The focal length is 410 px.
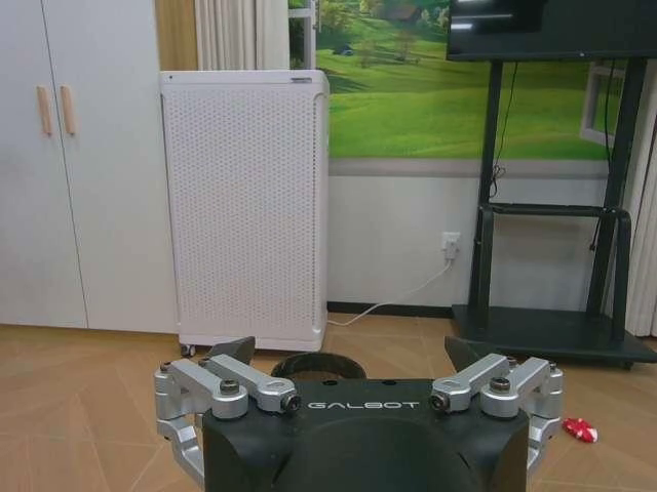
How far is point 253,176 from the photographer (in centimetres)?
137.7

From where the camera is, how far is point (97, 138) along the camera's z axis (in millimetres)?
1437

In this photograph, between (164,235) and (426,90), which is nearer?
(164,235)

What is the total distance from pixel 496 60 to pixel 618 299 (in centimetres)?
105.0

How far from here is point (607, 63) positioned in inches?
64.38

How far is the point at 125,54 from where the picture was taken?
135.6 centimetres

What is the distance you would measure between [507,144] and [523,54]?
39.4 centimetres

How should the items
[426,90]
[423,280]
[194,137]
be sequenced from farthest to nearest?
[423,280], [426,90], [194,137]

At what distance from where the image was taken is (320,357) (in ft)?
3.527

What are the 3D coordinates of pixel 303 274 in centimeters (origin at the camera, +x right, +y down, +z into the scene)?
(-9.8, 8.4, 144.8)

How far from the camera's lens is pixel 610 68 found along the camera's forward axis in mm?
1640

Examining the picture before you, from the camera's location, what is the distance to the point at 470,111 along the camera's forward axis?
5.703 feet

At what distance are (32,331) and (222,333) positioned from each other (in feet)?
3.080

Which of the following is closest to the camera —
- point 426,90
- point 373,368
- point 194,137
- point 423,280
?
point 194,137

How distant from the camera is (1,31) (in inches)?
53.85

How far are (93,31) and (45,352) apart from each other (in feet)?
4.020

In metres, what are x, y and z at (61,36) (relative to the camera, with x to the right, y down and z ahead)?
(-0.916, -0.729, 1.357)

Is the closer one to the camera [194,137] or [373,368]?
[194,137]

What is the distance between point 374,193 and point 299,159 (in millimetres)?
609

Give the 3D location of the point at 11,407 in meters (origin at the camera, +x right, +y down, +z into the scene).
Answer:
(-1.010, 0.497, 1.265)

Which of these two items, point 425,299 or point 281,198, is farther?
point 425,299

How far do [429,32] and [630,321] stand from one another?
151.5 cm

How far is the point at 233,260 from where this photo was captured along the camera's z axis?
1.462m
